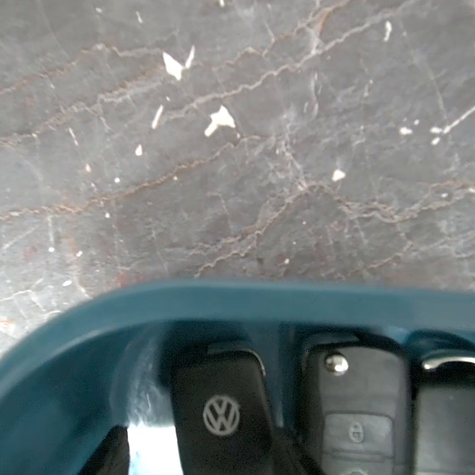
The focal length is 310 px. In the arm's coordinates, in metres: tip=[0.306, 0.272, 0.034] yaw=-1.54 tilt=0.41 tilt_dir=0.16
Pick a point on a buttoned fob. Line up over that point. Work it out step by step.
Buttoned fob: pixel (358, 431)
Going straight down, the gripper lands at: (207, 433)
Offset right in the picture ≈ 0.047 m
Offset up in the picture ≈ 0.002 m
Picture right, in the arm's axes = (cos(yaw), sin(yaw)) = (cos(-1.54), sin(-1.54)) = (0.031, -1.000)
Picture up, in the arm's axes = (-sin(yaw), cos(yaw)) = (1.000, 0.031)
Move = offset right × picture right + offset up × picture up = 0.047 × (0.031, -1.000) + 0.002 × (1.000, 0.031) = (0.003, -0.047) m
New position = tip + move = (0.306, 0.272) + (0.003, -0.047) = (0.309, 0.225) m
Distance to move = √(0.003² + (-0.047)²) = 0.047 m
Lined up to begin with (within 0.02 m)? 0.047 ≥ 0.02, so no
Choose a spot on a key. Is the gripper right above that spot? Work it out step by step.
Key: pixel (223, 417)
Going straight down, the gripper lands at: (207, 433)
Offset right in the picture ≈ 0.005 m
Offset up in the picture ≈ 0.005 m
Picture right, in the arm's axes = (cos(yaw), sin(yaw)) = (cos(-1.54), sin(-1.54)) = (0.031, -1.000)
Picture up, in the arm's axes = (-sin(yaw), cos(yaw)) = (1.000, 0.031)
Move = offset right × picture right + offset up × picture up = 0.005 × (0.031, -1.000) + 0.005 × (1.000, 0.031) = (0.005, -0.005) m
New position = tip + move = (0.306, 0.272) + (0.005, -0.005) = (0.311, 0.267) m
Distance to move = √(0.005² + (-0.005)²) = 0.007 m
Lined up (within 0.02 m)? 0.007 < 0.02, so yes
